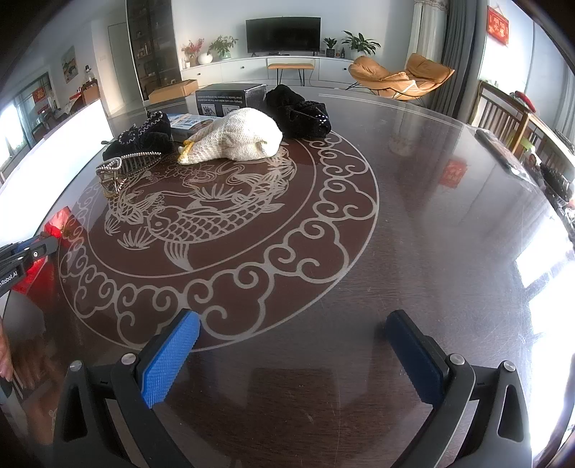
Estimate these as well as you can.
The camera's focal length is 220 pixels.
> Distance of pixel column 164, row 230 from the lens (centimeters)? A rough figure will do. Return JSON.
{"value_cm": 15}
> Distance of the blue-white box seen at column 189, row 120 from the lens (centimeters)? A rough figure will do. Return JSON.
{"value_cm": 23}
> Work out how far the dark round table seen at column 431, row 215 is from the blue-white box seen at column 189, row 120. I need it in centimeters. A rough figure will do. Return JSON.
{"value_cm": 29}
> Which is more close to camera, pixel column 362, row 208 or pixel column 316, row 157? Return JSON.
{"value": "pixel column 362, row 208"}
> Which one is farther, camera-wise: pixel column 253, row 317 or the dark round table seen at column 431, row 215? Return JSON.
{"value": "dark round table seen at column 431, row 215"}
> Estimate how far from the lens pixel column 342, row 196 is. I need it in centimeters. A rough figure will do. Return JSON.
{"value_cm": 17}
